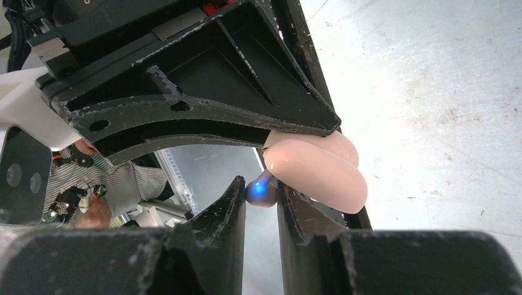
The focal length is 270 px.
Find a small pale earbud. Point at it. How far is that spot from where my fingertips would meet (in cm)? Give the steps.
Where the fingertips would meet: pixel (261, 179), depth ≈ 14.9 cm
Small pale earbud: pixel (261, 190), depth ≈ 13.0 cm
Ahead = object depth - fingertip depth = 13.0 - 14.9 = -1.9 cm
Right of the fingertips ≈ 0.0 cm
Down from the fingertips ≈ 0.3 cm
Total distance = √(ahead² + right² + down²) = √((-1.9)² + 0.0² + 0.3²) = 1.9 cm
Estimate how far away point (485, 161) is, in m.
0.215
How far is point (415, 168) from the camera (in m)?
0.258
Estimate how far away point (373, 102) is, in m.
0.259
